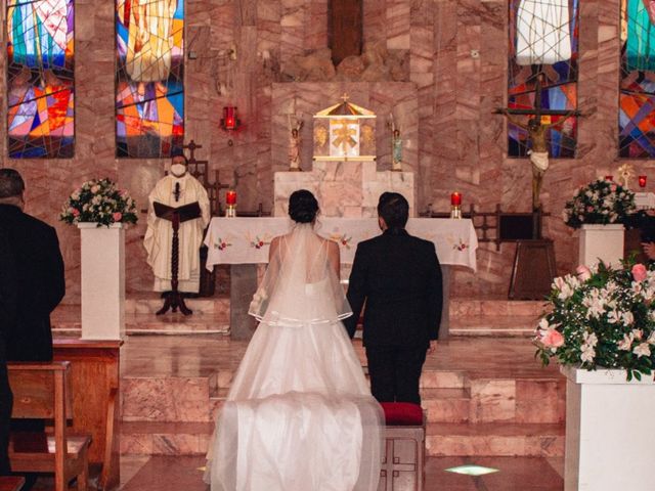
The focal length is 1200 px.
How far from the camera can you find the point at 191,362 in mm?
10367

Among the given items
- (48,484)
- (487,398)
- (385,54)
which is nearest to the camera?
(48,484)

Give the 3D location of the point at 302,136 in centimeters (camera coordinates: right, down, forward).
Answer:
(-32, -139, 1527)

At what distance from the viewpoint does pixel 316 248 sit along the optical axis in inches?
276

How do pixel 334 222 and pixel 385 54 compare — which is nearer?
pixel 334 222

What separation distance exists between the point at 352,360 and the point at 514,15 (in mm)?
10673

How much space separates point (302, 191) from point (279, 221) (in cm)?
452

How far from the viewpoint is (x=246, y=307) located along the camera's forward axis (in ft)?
38.8

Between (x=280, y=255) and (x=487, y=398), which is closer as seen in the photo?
(x=280, y=255)

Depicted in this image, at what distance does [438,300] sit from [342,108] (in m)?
6.88

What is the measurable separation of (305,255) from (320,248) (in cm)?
10

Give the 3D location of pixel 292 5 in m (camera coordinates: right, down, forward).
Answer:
(-0.47, -3.22, 16.05)

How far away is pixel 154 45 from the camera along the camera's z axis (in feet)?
54.3

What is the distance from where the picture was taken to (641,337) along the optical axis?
17.2ft

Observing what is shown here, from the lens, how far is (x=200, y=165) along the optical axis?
16.2 meters

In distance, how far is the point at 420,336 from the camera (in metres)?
6.80

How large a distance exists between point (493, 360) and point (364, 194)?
120 inches

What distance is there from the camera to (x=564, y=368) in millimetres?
5492

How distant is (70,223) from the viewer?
1165cm

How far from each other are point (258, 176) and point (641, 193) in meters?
5.05

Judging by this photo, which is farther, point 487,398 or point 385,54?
point 385,54

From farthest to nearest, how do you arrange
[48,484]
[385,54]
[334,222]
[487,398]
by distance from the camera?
[385,54]
[334,222]
[487,398]
[48,484]

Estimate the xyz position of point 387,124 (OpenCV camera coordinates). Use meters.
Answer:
(0.76, -1.53, 15.11)
